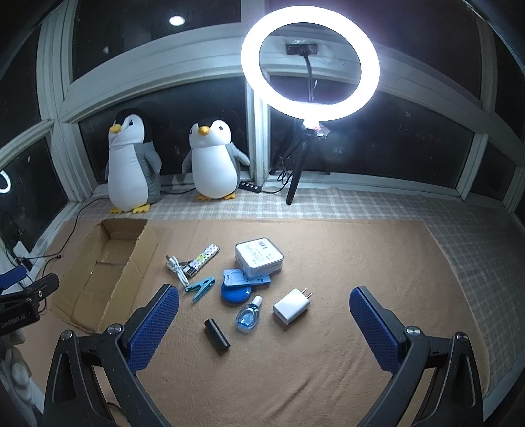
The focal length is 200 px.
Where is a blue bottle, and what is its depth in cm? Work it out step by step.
Position in the image: (247, 315)
Edge pixels: (239, 309), (258, 318)
Size in the image = sqrt((258 - 239)^2 + (318 - 309)^2) = 21 px
Real size ≈ 3.2 cm
Distance = focal length * real size / size in the image = 200 * 3.2 / 21 = 30.5 cm
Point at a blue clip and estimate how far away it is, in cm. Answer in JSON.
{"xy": [199, 288], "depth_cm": 33.1}
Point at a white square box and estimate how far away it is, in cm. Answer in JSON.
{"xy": [259, 256], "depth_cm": 34.5}
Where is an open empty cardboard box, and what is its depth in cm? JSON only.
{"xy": [108, 272], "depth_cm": 34.0}
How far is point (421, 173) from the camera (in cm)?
57.9
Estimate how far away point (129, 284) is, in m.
0.291
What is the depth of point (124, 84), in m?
0.343
